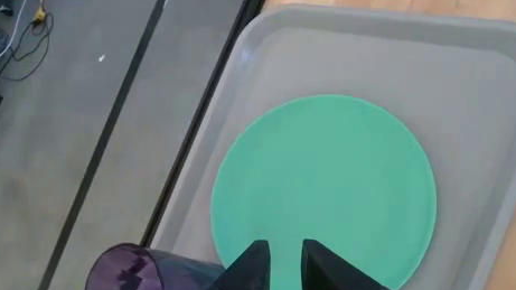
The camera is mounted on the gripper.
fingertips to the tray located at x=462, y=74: 14.5 in
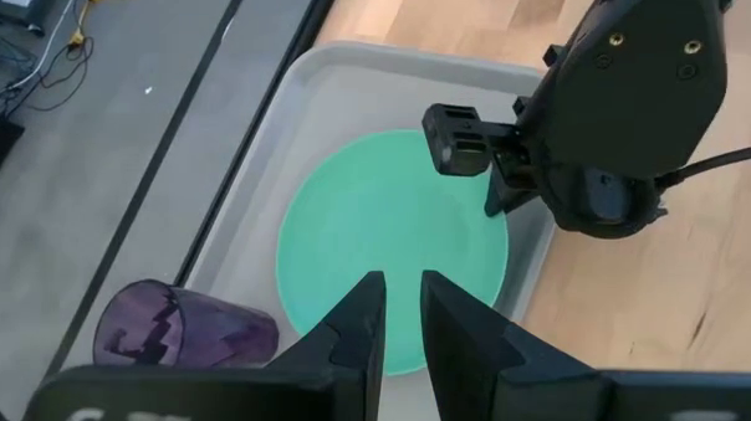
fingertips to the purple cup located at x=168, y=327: 11.9 in
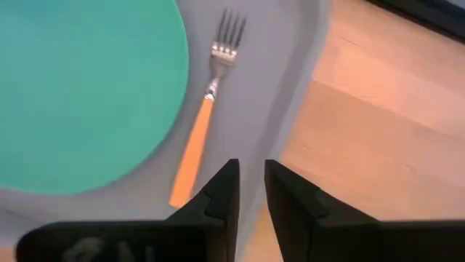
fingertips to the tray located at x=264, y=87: 6.0 in
